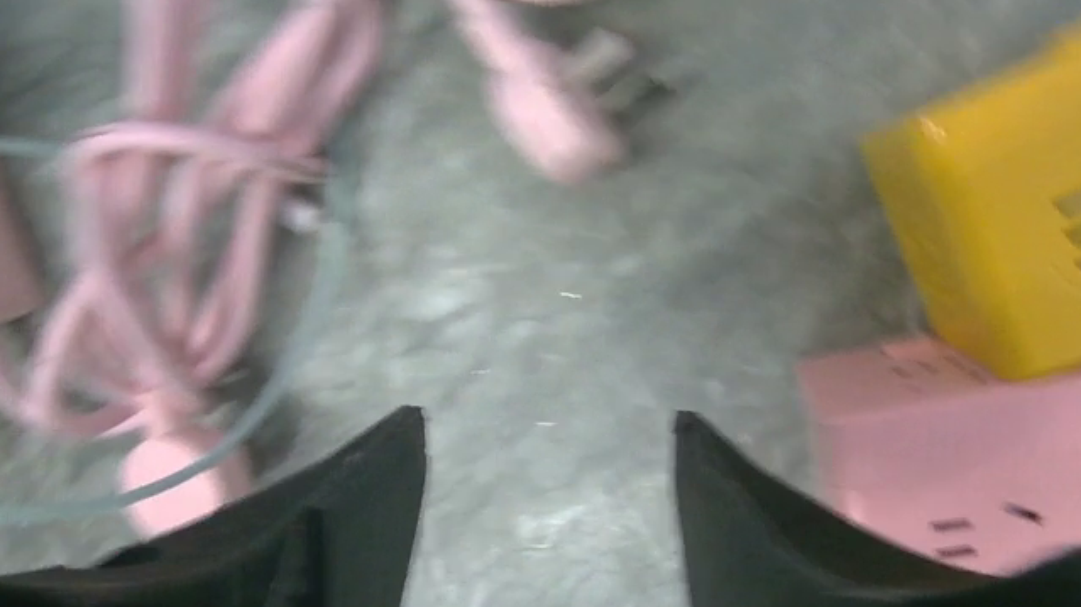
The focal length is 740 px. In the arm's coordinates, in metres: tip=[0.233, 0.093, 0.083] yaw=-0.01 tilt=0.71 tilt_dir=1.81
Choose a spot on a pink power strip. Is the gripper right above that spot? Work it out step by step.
Pink power strip: at (971, 460)
Where the gripper would land: (612, 347)
Offset right in the image: about 0.085 m
Offset up in the image: about -0.008 m
Image right, in the arm's axes = (cos(yaw), sin(yaw)) = (cos(-0.01), sin(-0.01)) = (1.000, -0.010)
Image up, in the arm's axes = (-sin(yaw), cos(yaw)) = (0.010, 1.000)
Move = offset right * image right + offset up * image up = 0.085 * (1.000, -0.010) + (-0.008) * (0.010, 1.000) = (0.085, -0.009) m
Target = tip + move = (0.233, 0.093) + (0.085, -0.009) = (0.318, 0.084) m
Distance to move = sqrt(0.085^2 + (-0.009)^2) = 0.085 m
Lined up (within 0.02 m)? 0.085 >= 0.02, so no
